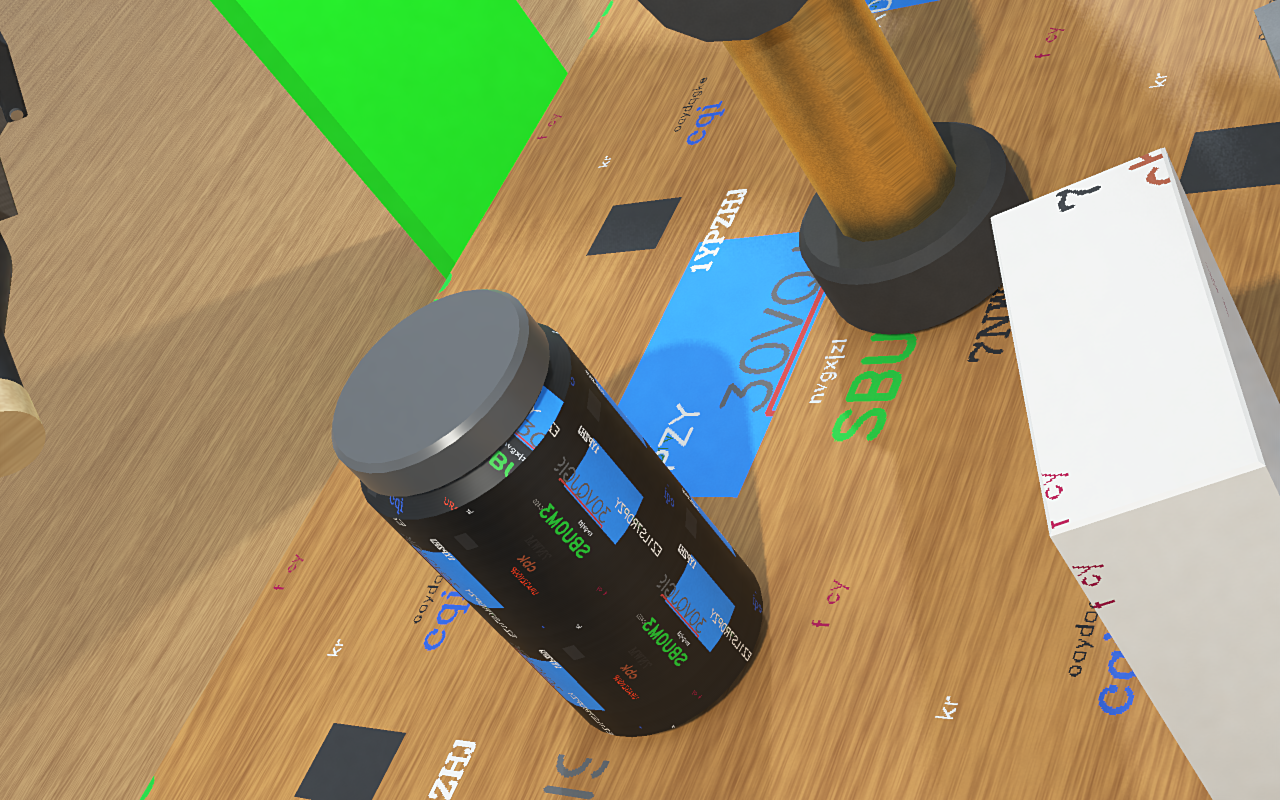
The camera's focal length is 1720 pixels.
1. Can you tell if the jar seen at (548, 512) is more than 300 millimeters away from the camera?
yes
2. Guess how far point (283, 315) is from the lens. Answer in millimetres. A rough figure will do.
about 2353 millimeters
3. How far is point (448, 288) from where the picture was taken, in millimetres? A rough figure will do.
about 819 millimeters
